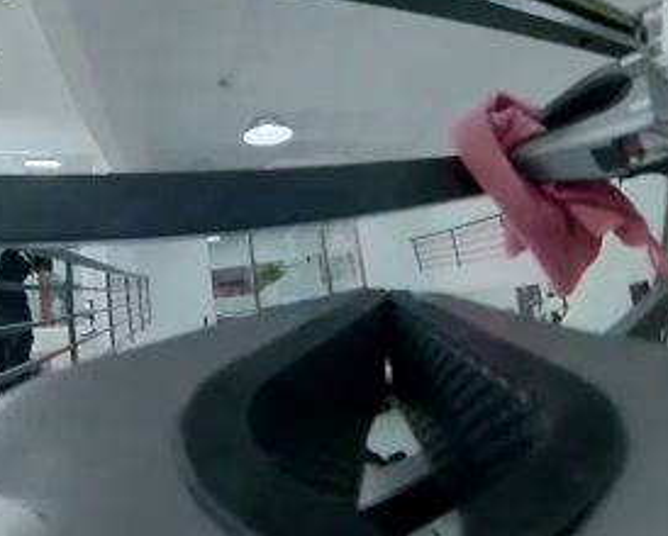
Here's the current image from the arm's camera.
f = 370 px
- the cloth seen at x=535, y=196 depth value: 231 millimeters
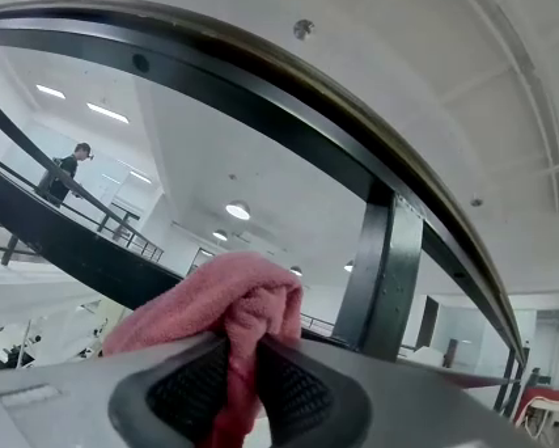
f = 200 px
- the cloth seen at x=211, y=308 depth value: 95 millimeters
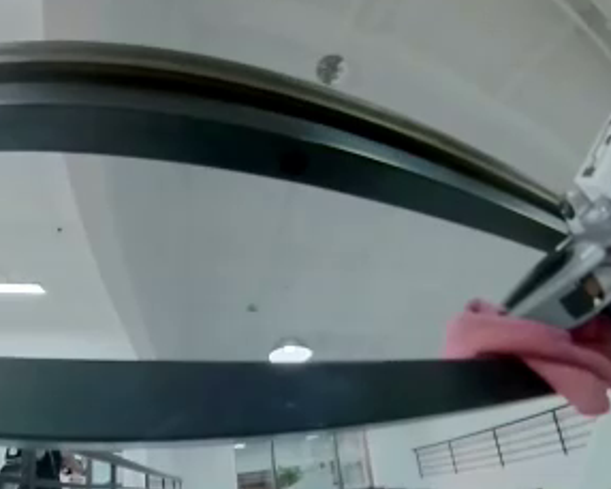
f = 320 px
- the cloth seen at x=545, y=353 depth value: 174 millimeters
